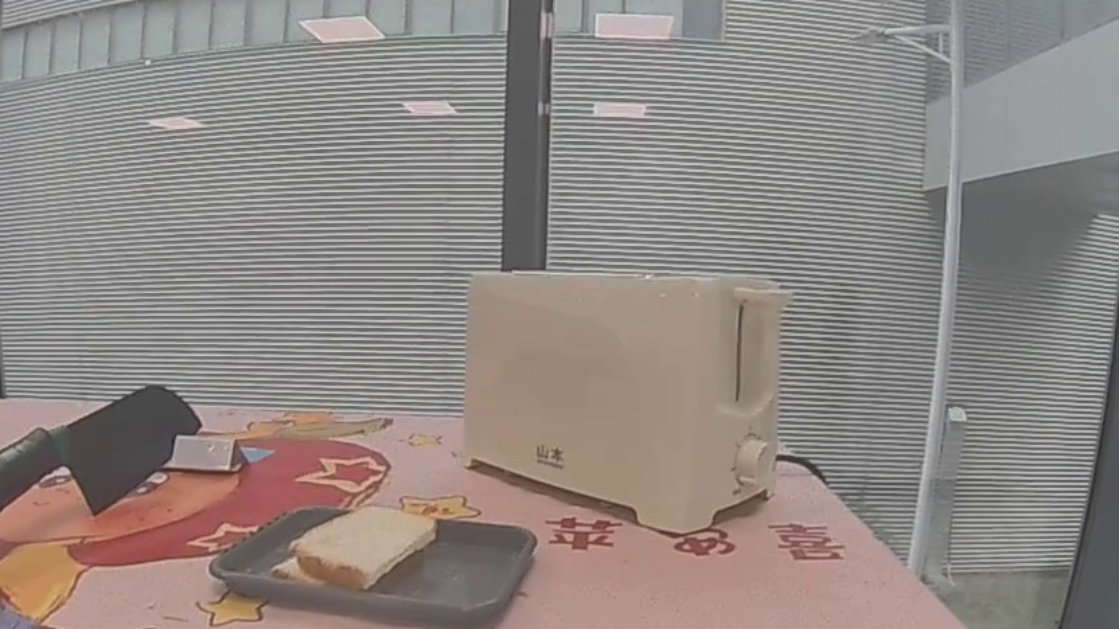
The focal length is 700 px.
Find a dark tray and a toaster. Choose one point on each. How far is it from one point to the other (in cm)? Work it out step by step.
Dark tray: at (463, 579), depth: about 36.3 cm
Toaster: at (632, 393), depth: about 45.2 cm
Offset across the image: about 13.9 cm
Depth offset = 45.2 - 36.3 = 8.9 cm
Distance = sqrt(offset across the image^2 + depth offset^2) = sqrt(13.9^2 + 8.9^2) = 16.5 cm
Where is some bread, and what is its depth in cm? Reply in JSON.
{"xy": [363, 543], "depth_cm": 35.0}
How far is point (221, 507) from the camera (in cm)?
45.9
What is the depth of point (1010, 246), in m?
1.40
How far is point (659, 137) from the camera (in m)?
1.37
